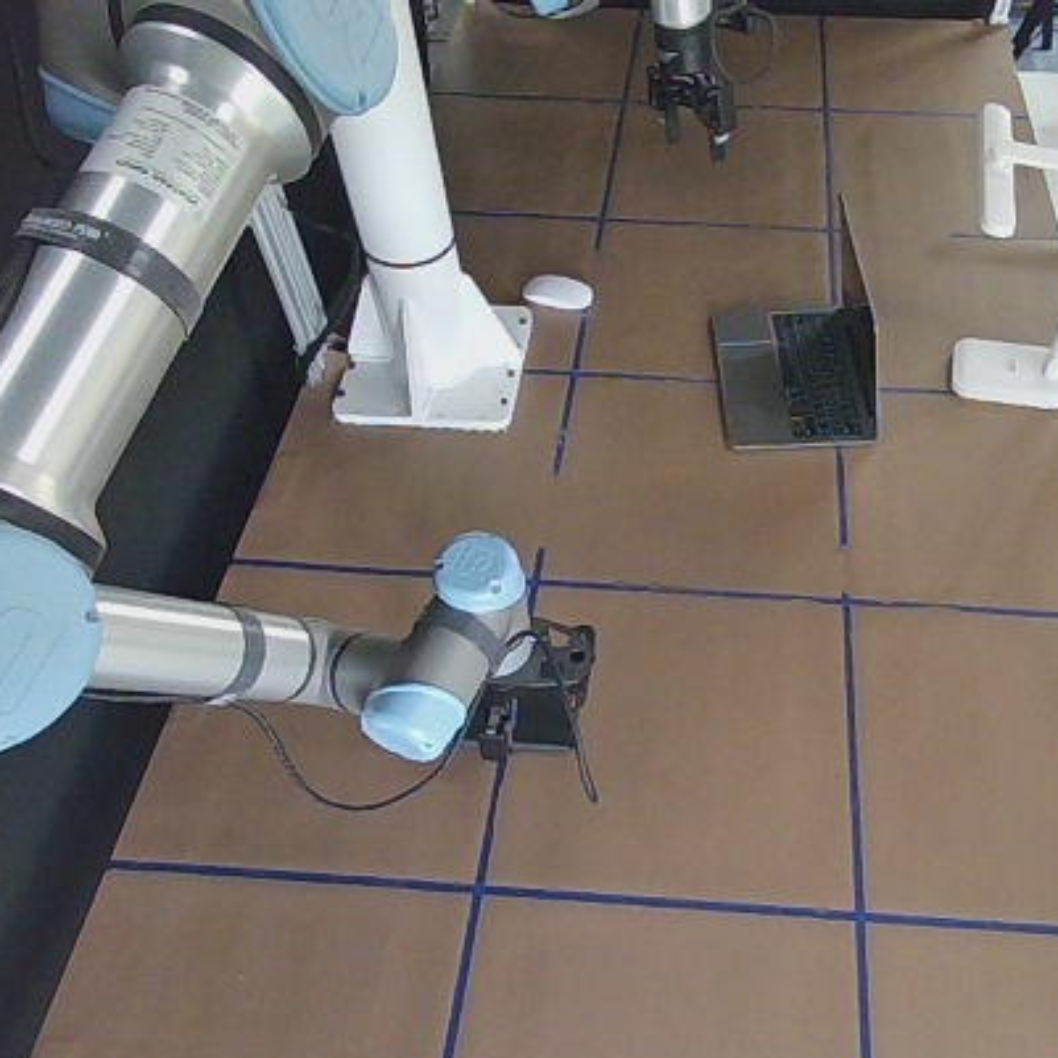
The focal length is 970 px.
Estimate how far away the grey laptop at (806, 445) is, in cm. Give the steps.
Edge pixels: (734, 449), (877, 441)
Actual size ≈ 20.5 cm
Size in the image = √((877 − 734)² + (449 − 441)²) = 143 px
Distance from the camera = focal length × actual size / size in the image = 970 × 20.5 / 143 = 139.1 cm
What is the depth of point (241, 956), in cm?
98.4
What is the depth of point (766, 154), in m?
1.850
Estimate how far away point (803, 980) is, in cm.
97.1
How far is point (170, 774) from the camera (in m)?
1.099
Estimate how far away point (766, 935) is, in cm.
99.6
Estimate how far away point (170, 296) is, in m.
0.536
